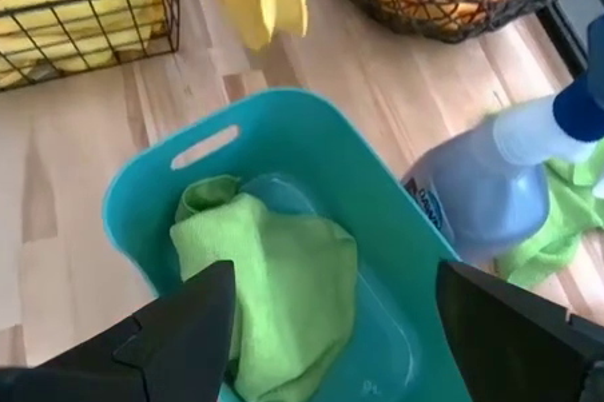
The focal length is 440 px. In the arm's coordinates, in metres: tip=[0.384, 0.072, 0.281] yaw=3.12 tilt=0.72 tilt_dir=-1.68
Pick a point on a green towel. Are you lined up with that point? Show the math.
Green towel: at (282, 357)
Spot straight below the gripper: (291, 337)
Offset right in the image ≈ -0.007 m
Offset up in the image ≈ -0.014 m
Image right, in the arm's axes = (cos(yaw), sin(yaw)) = (cos(3.12), sin(3.12)) = (-1.000, 0.022)
Image up, in the arm's axes = (-sin(yaw), cos(yaw)) = (-0.022, -1.000)
Move = offset right × image right + offset up × image up = -0.007 × (-1.000, 0.022) + (-0.014) × (-0.022, -1.000) = (0.007, 0.014) m
Target = tip + move = (0.384, 0.072) + (0.007, 0.014) = (0.391, 0.086) m
Length of the move = √(0.007² + 0.014²) = 0.016 m
Lined up (within 0.02 m)? 0.016 < 0.02, so yes
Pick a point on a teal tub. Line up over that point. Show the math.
Teal tub: at (392, 394)
Spot straight below the gripper: (291, 337)
Offset right in the image ≈ 0.091 m
Offset up in the image ≈ -0.042 m
Image right, in the arm's axes = (cos(yaw), sin(yaw)) = (cos(3.12), sin(3.12)) = (-1.000, 0.022)
Image up, in the arm's axes = (-sin(yaw), cos(yaw)) = (-0.022, -1.000)
Move = offset right × image right + offset up × image up = 0.091 × (-1.000, 0.022) + (-0.042) × (-0.022, -1.000) = (-0.090, 0.044) m
Target = tip + move = (0.384, 0.072) + (-0.090, 0.044) = (0.294, 0.116) m
Length of the move = √((-0.090)² + 0.044²) = 0.100 m
Lined up already (within 0.02 m)? 0.100 ≥ 0.02, so no
